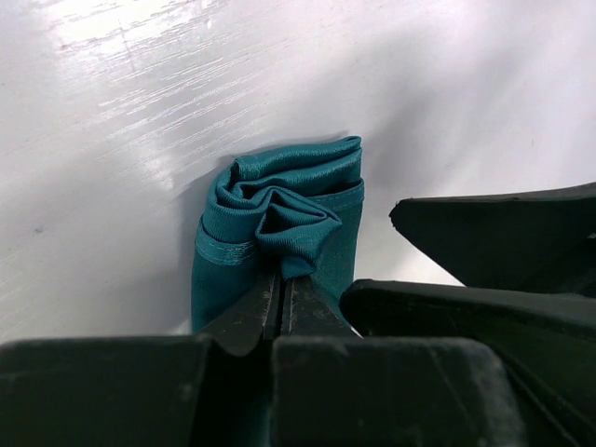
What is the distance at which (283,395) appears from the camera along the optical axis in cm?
3.1

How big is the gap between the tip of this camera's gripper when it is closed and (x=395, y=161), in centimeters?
8.1

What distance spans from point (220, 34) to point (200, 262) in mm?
72

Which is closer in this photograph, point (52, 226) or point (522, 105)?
point (52, 226)

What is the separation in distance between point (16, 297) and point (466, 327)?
0.121 meters

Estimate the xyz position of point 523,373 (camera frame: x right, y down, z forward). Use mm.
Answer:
(50, 33, 81)

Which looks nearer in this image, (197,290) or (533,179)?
(197,290)

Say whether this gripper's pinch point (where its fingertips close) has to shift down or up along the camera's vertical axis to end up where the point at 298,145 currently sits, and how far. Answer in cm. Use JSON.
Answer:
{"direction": "up", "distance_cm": 4.8}

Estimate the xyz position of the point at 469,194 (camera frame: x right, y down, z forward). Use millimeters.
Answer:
(115, -23, 246)

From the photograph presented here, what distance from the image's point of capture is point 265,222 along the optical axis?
12.8 centimetres

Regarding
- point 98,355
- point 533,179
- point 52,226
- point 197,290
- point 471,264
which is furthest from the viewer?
point 533,179

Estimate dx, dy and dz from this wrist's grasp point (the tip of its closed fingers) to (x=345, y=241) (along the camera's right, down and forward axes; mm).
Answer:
(26, -10, 13)

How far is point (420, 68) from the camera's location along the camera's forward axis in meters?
0.172

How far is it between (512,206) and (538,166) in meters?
0.208

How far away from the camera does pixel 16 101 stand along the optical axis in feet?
0.286

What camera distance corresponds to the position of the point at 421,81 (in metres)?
0.175

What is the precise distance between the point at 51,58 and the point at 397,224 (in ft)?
0.444

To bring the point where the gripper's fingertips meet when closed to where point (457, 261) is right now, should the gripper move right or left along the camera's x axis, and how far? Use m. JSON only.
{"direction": "right", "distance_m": 0.074}

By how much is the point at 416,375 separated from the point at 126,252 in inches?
4.26

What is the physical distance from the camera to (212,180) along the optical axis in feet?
0.414

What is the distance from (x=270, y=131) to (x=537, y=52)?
0.213 metres

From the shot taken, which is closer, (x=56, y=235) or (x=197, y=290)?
(x=56, y=235)

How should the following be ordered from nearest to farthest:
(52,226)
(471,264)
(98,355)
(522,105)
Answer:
(98,355)
(52,226)
(471,264)
(522,105)

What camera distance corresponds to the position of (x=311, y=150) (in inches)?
5.46

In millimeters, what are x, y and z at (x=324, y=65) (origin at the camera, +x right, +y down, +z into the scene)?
(9, -62, 138)

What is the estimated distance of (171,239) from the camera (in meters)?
0.125

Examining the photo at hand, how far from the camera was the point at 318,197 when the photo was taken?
0.140 metres
